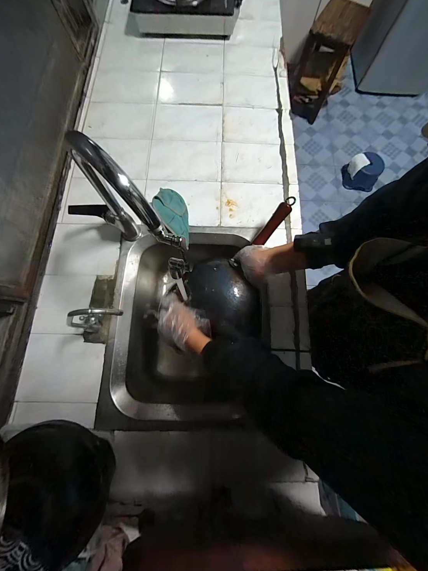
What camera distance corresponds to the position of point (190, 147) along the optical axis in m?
0.66

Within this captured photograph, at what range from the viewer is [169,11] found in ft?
2.33

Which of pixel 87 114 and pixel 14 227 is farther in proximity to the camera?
pixel 87 114

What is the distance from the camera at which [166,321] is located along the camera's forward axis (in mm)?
498

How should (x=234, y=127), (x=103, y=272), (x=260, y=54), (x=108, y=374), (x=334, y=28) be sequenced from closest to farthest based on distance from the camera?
(x=108, y=374) → (x=103, y=272) → (x=234, y=127) → (x=260, y=54) → (x=334, y=28)

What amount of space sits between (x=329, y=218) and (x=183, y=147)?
1316 millimetres

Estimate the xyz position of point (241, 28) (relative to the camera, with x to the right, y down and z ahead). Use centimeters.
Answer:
(10.7, -98.7, 74.9)

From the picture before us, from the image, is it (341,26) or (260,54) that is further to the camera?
(341,26)

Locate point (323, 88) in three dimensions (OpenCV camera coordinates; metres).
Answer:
(0.793, -1.437, 1.427)

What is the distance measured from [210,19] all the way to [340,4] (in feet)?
4.38

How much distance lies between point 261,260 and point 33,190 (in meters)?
0.61

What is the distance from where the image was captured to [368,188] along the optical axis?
4.714 feet

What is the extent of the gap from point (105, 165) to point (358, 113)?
7.520 ft

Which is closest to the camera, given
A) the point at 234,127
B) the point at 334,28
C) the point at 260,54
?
the point at 234,127

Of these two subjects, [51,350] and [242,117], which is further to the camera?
[242,117]

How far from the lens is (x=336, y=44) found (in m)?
1.23

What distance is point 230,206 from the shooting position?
619 mm

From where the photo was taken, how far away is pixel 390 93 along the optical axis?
1.62 meters

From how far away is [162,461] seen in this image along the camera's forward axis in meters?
0.52

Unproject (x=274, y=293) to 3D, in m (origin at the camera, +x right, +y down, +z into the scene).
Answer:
(0.159, 0.018, 0.552)

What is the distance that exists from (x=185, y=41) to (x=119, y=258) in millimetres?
880

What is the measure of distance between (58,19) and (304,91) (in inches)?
60.73

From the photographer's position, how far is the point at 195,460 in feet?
1.73
